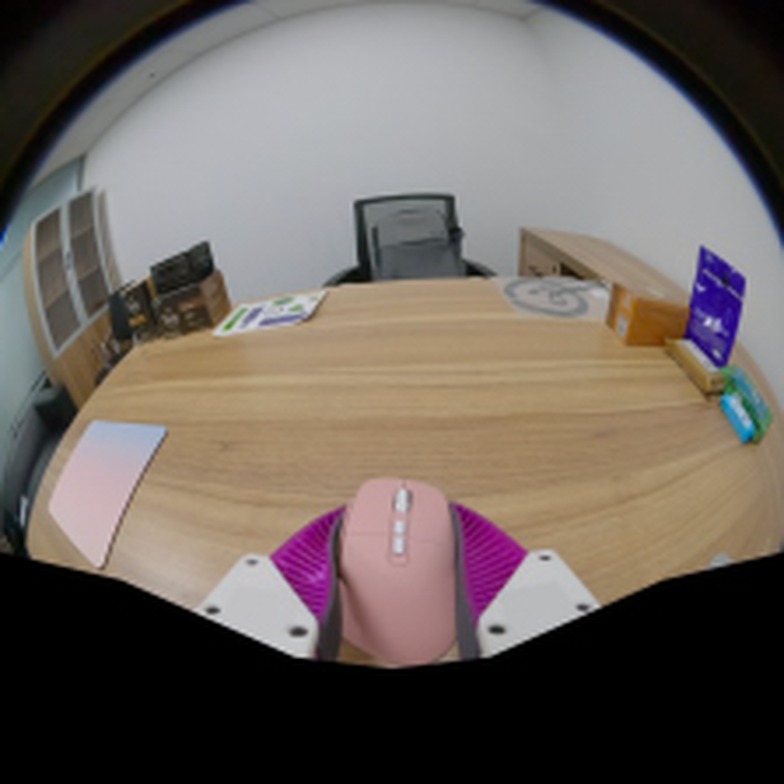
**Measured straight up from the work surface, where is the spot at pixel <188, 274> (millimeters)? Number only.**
121

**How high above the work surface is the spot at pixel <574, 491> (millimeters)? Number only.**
0

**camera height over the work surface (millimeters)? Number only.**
195

